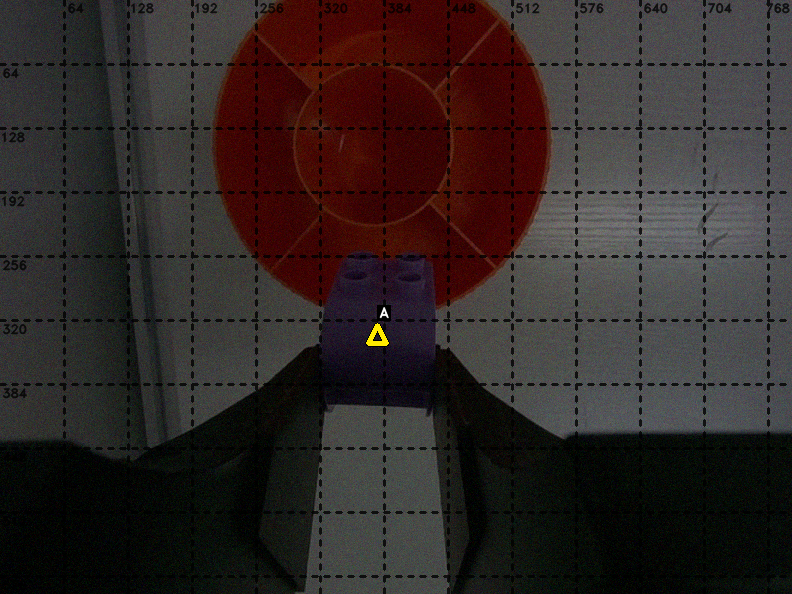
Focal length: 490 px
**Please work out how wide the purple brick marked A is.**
33 millimeters.

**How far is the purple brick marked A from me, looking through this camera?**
140 millimeters.

